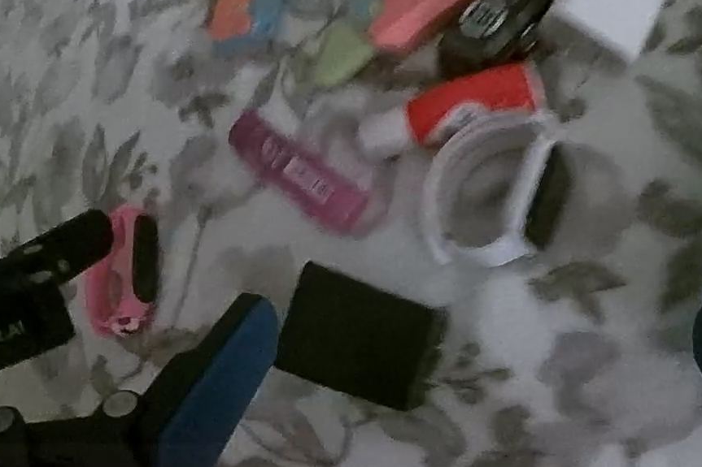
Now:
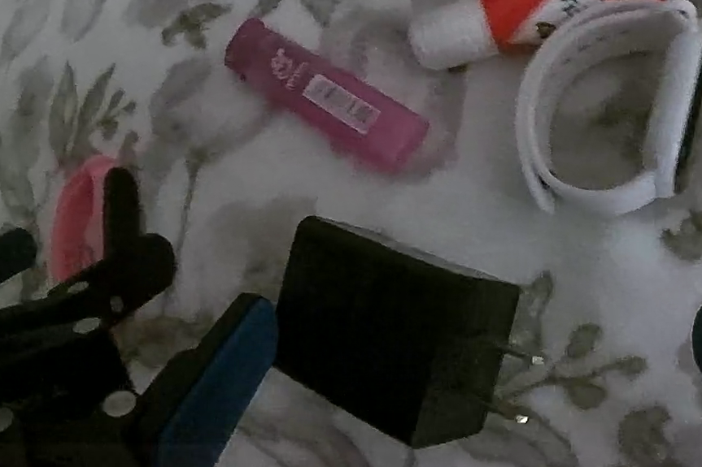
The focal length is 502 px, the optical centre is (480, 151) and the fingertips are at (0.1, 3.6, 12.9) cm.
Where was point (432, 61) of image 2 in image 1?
[370, 154]
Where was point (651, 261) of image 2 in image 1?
[520, 300]
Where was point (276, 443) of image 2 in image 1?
[254, 423]
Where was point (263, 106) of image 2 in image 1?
[255, 178]
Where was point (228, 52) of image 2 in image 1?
[230, 134]
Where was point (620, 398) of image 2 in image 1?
[494, 398]
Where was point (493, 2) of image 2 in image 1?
[415, 111]
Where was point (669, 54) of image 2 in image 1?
[525, 155]
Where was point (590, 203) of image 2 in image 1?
[472, 257]
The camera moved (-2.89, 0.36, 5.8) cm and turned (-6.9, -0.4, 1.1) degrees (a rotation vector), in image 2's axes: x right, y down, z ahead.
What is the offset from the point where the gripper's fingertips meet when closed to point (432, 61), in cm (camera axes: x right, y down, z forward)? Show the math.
Same point in image 1: (370, 154)
Lens distortion: small
Corrected for the turn = (370, 154) rotated by (6.9, 0.4, -1.1) degrees = (372, 95)
Disparity in x = 372 - 432 = -60 px
Pixels from centre = 372 - 480 = -108 px
Depth = (focal length * move right - pixels from centre * move ahead) / disparity = (502 * (-2.89) - (-108) * 5.8) / (-60) = (-1450.78 - (-626.4)) / (-60) = -824.38 / (-60) = 13.7 cm
Right of the camera = (x - centre x) * depth / focal length = (432 - 480) * 13.7 / 502 = -1.3 cm
Down from the camera = (y - centre y) * depth / focal length = (61 - 151) * 13.7 / 502 = -2.5 cm
Offset = (right, down, depth) - fingertips = (-1.3, -2.5, 13.7) - (0.1, 3.6, 12.9) = (-1.4, -6.1, 0.8) cm
If I closed now, would that point be between the fingertips? no
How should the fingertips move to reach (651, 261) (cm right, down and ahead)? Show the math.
Same point in image 1: (520, 300)
Lens distortion: small
Corrected for the turn = (520, 300) rotated by (6.9, 0.4, -1.1) degrees = (525, 235)
Disparity in x = 525 - 651 = -126 px
Pixels from centre = 525 - 480 = 45 px
Depth = (focal length * move right - pixels from centre * move ahead) / disparity = (502 * (-2.89) - 45 * 5.8) / (-126) = (-1450.78 - 261) / (-126) = -1711.78 / (-126) = 13.6 cm
Right of the camera ~ 4.9 cm
Down from the camera ~ 3.2 cm
Offset = (right, down, depth) - fingertips = (4.9, 3.2, 13.6) - (0.1, 3.6, 12.9) = (4.8, -0.4, 0.7) cm
If I closed now, would that point be between the fingertips? maybe
